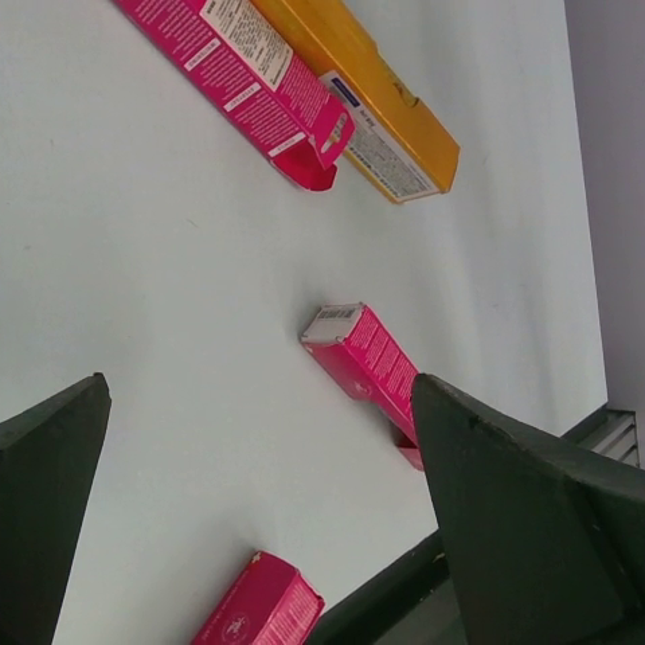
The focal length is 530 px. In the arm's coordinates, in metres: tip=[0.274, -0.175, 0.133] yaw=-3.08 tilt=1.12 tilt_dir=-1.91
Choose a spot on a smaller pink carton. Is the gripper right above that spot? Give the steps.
Smaller pink carton: pixel (269, 608)
Spot straight below the gripper: (92, 384)
Offset right in the image ≈ 0.086 m
Offset up in the image ≈ -0.116 m
Image right, in the arm's axes = (cos(yaw), sin(yaw)) = (cos(-3.08), sin(-3.08)) = (-0.998, -0.062)
Image up, in the arm's axes = (-sin(yaw), cos(yaw)) = (0.062, -0.998)
Move = offset right × image right + offset up × image up = 0.086 × (-0.998, -0.062) + (-0.116) × (0.062, -0.998) = (-0.093, 0.110) m
New position = tip + move = (0.274, -0.175) + (-0.093, 0.110) = (0.181, -0.065) m
Length of the move = √((-0.093)² + 0.110²) = 0.144 m
Lined up (within 0.02 m)? 0.144 ≥ 0.02, so no
